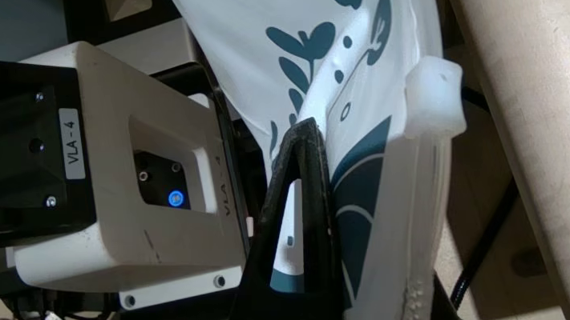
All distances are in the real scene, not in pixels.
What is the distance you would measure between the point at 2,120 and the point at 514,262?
86.0 cm

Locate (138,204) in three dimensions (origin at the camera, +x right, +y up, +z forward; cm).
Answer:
(-9.4, -2.8, 33.1)

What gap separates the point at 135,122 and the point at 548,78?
261mm

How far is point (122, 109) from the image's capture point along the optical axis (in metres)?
0.342

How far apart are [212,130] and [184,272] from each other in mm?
158

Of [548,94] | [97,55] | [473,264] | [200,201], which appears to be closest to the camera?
[548,94]

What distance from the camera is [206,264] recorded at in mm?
418

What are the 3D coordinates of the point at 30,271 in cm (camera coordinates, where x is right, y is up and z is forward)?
(-14.5, -6.3, 29.4)

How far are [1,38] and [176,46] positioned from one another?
0.722 m

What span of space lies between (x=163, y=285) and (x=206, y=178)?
0.115m

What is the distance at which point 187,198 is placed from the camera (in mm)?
537

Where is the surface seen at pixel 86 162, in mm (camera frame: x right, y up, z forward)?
(-111, -1, 286)

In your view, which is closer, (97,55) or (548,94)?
(548,94)

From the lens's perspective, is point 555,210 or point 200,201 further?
point 200,201

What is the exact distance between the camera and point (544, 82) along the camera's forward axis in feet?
0.899

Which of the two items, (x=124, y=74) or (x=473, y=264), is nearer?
(x=124, y=74)

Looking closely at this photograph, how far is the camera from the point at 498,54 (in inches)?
11.59

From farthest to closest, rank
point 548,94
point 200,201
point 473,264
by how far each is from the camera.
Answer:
point 473,264 > point 200,201 > point 548,94

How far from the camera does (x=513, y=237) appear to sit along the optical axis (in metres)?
0.918

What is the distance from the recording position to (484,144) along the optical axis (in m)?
0.942

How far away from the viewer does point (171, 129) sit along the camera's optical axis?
42.0 centimetres

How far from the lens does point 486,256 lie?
0.926 metres
